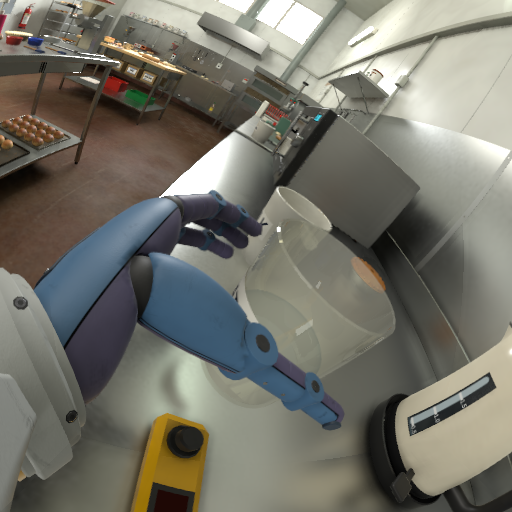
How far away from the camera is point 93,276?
6.6cm

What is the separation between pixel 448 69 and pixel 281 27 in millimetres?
5764

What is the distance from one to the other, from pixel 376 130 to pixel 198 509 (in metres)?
1.796

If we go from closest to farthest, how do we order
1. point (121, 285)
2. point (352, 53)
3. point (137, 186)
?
point (121, 285) < point (137, 186) < point (352, 53)

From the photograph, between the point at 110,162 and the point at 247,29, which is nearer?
the point at 110,162

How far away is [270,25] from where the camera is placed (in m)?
4.575

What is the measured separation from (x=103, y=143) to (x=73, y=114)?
2.794 feet

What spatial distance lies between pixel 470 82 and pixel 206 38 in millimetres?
6318

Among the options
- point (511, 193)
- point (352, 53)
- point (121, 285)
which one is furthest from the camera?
point (352, 53)

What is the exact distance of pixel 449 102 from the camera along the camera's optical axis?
0.835 metres

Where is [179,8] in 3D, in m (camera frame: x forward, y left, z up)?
(4.222, 1.857, 6.008)

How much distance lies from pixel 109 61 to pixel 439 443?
220.9 cm

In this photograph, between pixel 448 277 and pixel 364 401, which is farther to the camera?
pixel 448 277

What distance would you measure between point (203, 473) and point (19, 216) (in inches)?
66.88

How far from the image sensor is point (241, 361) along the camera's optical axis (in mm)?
98

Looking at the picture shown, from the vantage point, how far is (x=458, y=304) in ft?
1.735

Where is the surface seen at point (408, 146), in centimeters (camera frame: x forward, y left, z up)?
(103.1, -72.0, 51.7)

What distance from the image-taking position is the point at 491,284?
0.457 m

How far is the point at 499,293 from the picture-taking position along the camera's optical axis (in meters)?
0.426

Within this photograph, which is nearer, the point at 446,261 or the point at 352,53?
the point at 446,261

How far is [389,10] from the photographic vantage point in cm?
260.8

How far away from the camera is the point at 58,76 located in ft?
10.104

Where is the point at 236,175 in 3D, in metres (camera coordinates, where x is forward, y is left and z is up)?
(0.673, 0.051, 0.212)
